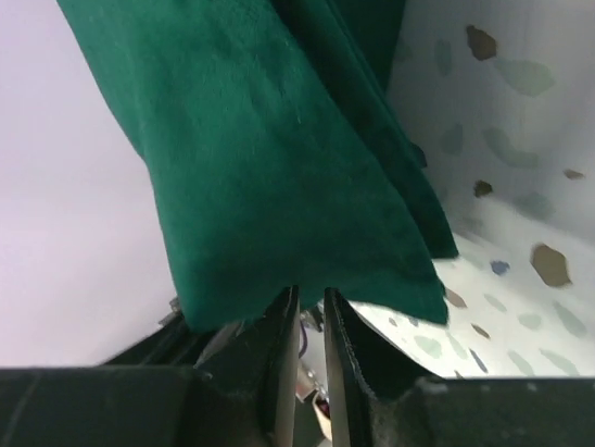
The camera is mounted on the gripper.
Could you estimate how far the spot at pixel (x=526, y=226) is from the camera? The spot at pixel (x=526, y=226) sits 14.0 centimetres from the camera.
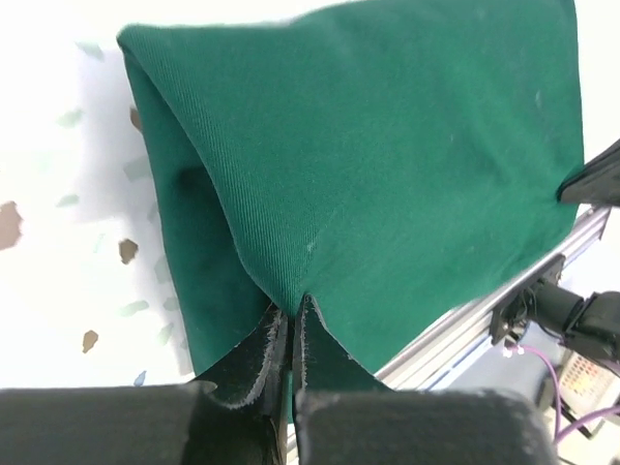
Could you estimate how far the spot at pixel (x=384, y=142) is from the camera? The spot at pixel (x=384, y=142) sits 18.8 centimetres from the camera.
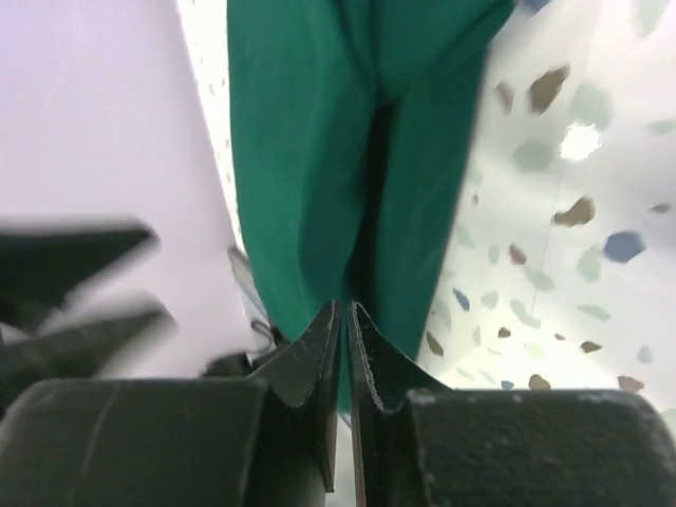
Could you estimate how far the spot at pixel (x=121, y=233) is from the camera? The spot at pixel (x=121, y=233) sits 16.0 centimetres from the camera.
